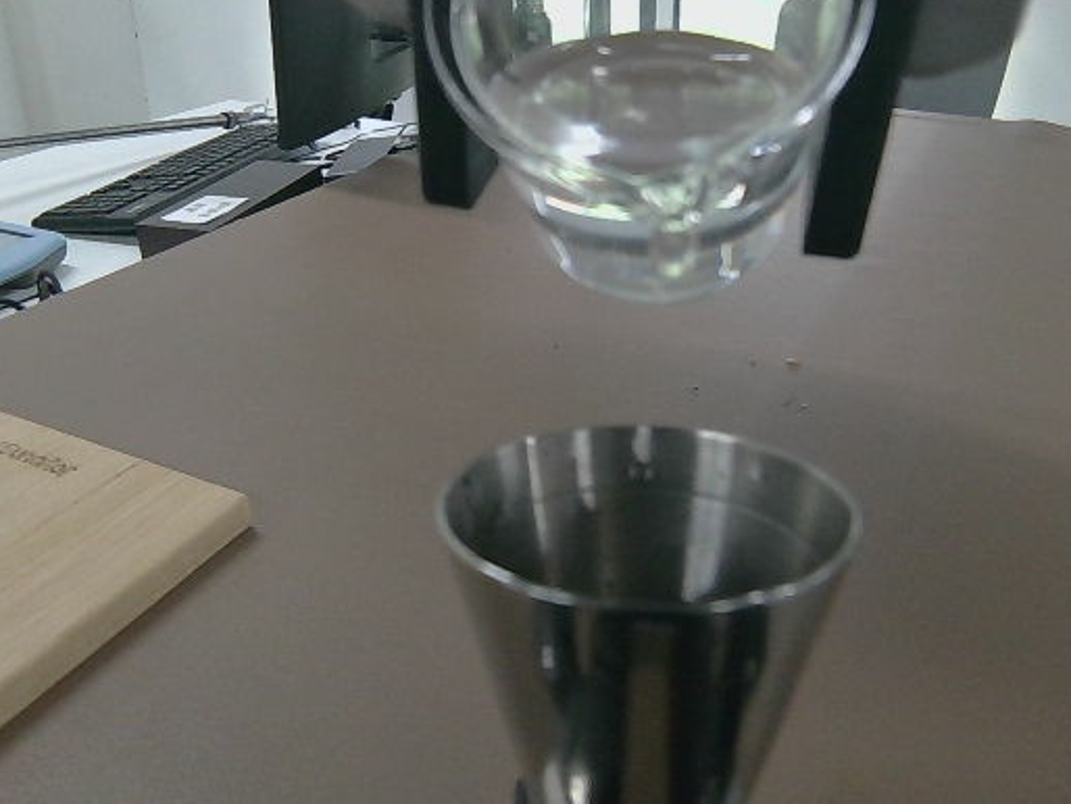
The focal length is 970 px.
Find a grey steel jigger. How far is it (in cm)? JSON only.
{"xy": [646, 573], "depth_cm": 12.6}
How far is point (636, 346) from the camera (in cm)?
60.3
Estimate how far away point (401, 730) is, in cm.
33.3
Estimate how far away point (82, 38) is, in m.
2.264
